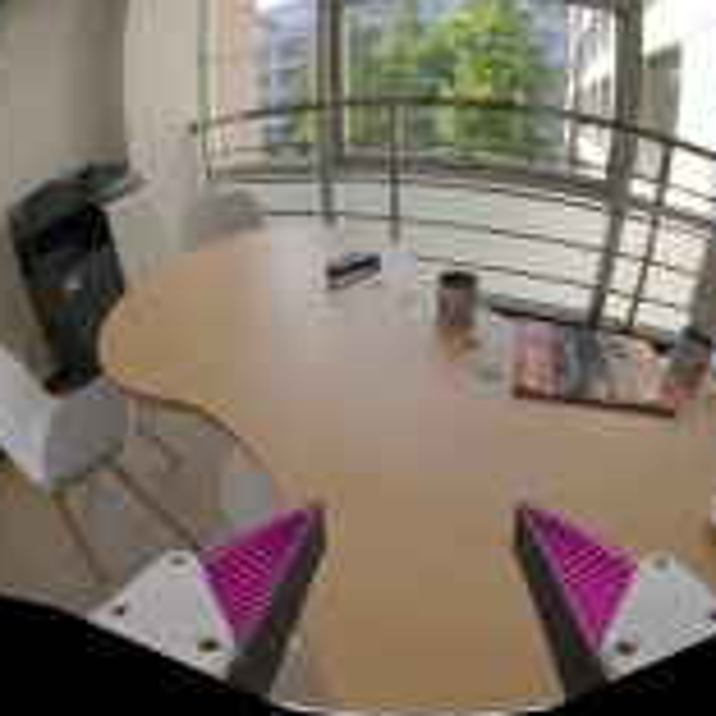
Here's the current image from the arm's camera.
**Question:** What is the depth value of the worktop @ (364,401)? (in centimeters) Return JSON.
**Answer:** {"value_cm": 57.7}

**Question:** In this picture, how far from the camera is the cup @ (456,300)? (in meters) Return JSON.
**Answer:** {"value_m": 0.673}

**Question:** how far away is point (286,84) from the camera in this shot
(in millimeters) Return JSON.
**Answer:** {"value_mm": 1937}

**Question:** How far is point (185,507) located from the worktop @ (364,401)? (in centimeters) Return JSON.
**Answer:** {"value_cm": 110.9}

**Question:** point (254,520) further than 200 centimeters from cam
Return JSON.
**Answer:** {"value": false}

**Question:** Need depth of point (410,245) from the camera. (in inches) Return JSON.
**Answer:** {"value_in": 82.7}

